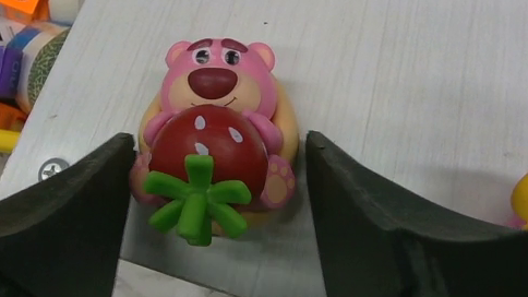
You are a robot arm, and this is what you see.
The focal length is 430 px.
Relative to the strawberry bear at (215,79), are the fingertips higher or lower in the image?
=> lower
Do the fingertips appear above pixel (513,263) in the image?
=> yes
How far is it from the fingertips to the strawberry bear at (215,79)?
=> approx 33 mm
